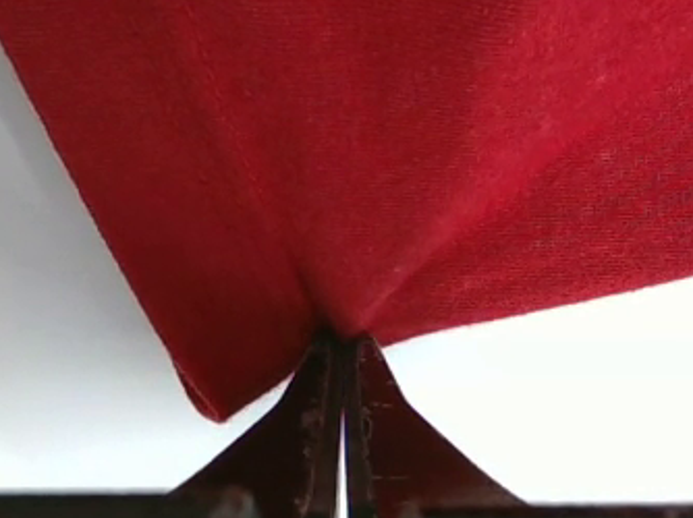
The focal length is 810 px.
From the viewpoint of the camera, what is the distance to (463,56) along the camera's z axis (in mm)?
113

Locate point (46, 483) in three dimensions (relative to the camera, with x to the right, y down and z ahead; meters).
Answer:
(-0.067, 0.050, 0.177)

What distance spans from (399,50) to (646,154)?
4.6 cm

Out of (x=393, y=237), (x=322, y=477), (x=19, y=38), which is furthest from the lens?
(x=393, y=237)

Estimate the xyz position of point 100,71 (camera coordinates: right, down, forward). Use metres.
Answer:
(-0.035, -0.027, 0.113)

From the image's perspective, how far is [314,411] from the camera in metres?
0.103

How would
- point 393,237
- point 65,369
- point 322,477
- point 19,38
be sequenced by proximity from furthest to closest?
point 65,369 → point 393,237 → point 19,38 → point 322,477

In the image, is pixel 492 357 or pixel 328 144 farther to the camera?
pixel 492 357

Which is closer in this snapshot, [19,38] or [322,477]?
[322,477]

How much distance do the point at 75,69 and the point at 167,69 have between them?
0.013 meters

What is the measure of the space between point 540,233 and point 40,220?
0.084 meters

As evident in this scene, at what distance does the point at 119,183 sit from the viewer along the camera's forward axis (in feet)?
0.404

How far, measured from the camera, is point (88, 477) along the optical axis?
17.7 cm

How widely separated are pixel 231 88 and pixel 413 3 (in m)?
0.029

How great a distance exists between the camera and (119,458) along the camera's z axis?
173 millimetres

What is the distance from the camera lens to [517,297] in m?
0.144

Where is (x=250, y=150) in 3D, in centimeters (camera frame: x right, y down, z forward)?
(-1.5, -1.7, 12.2)

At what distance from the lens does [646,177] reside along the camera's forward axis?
0.132 metres

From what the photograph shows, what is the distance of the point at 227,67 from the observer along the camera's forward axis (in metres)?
0.115

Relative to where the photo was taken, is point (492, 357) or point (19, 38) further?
point (492, 357)

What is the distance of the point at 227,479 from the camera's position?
0.082 meters

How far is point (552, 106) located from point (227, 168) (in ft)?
0.167
